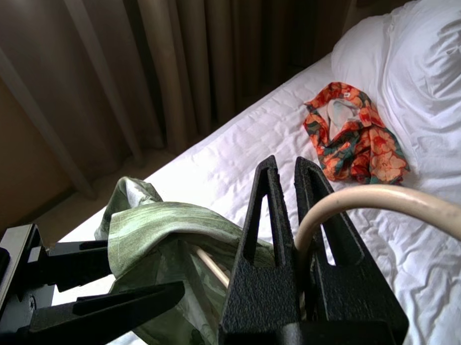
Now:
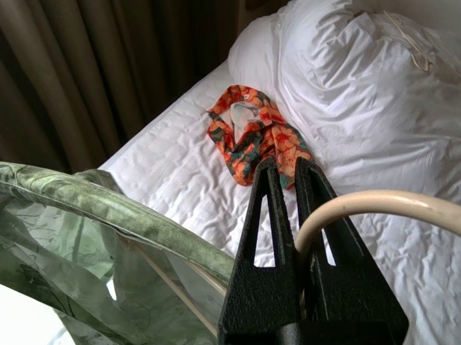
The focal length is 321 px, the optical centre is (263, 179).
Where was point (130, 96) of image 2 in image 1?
[228, 79]
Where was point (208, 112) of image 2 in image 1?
[306, 104]
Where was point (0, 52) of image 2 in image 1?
[130, 27]
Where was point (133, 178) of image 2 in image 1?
[231, 156]
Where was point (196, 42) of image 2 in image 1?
[295, 34]
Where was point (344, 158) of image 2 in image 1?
[441, 172]
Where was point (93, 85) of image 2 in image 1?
[199, 65]
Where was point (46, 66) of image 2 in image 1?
[165, 44]
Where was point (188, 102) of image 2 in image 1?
[288, 92]
